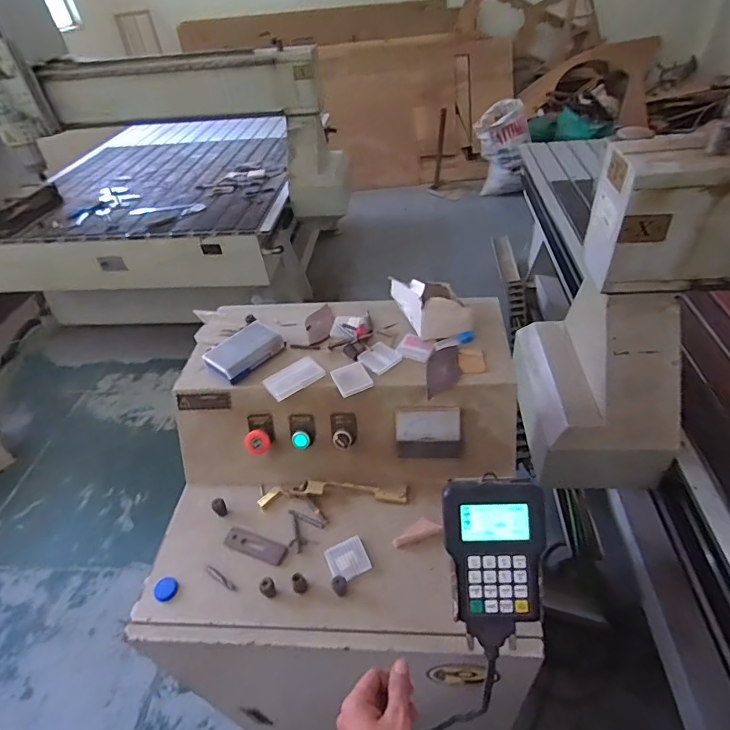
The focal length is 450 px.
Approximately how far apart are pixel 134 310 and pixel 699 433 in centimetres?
259.5

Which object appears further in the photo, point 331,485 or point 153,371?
point 153,371

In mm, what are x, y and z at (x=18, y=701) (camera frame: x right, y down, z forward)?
(-1052, 1021, 1431)

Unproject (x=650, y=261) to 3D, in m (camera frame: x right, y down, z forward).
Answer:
(0.532, -0.194, 0.829)

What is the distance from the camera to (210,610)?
2.071ft

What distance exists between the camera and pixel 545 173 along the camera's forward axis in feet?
7.009

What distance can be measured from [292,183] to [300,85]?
413 mm

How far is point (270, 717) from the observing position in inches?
34.91

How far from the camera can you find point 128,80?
209.0 centimetres

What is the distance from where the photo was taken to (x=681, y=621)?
1086mm

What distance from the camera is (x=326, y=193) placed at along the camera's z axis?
2.104 meters

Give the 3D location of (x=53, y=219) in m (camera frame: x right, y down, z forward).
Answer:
(-1.476, -0.691, 2.190)

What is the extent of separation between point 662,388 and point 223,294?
6.651ft

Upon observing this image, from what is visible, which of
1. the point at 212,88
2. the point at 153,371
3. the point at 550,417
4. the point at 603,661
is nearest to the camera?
the point at 550,417

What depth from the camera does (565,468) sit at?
3.217 ft

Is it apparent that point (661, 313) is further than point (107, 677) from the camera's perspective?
No

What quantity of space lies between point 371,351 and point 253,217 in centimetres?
153.2

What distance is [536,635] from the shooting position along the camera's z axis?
56.6 cm

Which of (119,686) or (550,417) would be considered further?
(119,686)

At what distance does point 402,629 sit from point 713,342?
1142 millimetres

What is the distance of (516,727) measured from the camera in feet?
3.827

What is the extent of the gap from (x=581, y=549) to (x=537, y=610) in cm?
103.5

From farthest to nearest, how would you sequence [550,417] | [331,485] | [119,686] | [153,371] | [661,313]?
[153,371], [119,686], [550,417], [661,313], [331,485]
